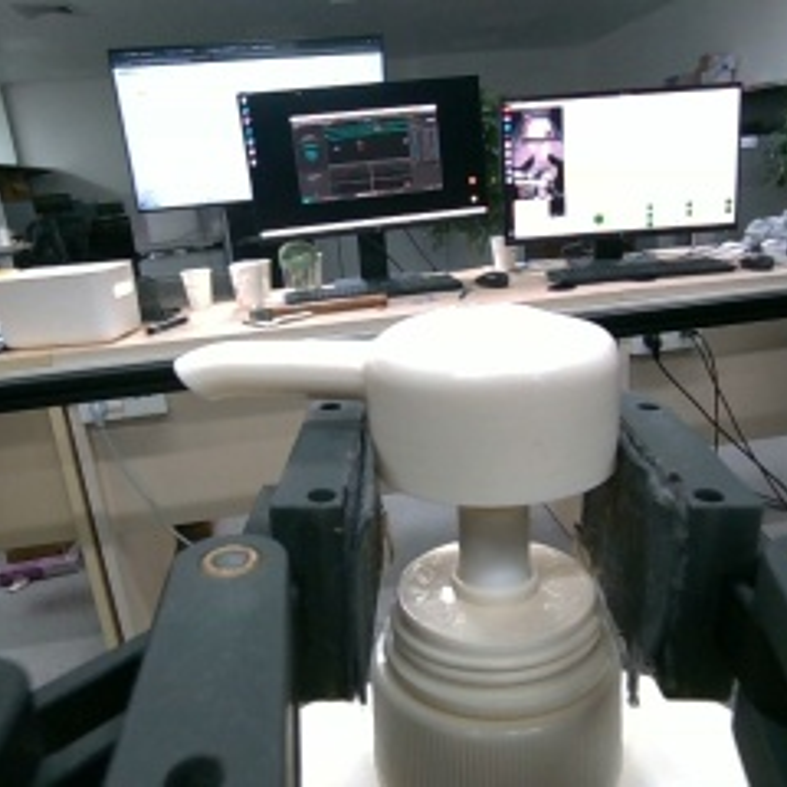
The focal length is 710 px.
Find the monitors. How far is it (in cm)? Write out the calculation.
Position in the image: (614, 159)
Edges: (502, 171), (735, 156)
Size in pixels = √((735 − 502)² + (171 − 156)²) = 233 px
Physical size ≈ 56.9 cm
Depth = focal length × physical size ÷ size in pixels = 710 × 56.9 ÷ 233 = 173.4 cm
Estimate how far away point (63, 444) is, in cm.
145.0
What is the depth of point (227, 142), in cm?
366.1
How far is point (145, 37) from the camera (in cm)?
460.2
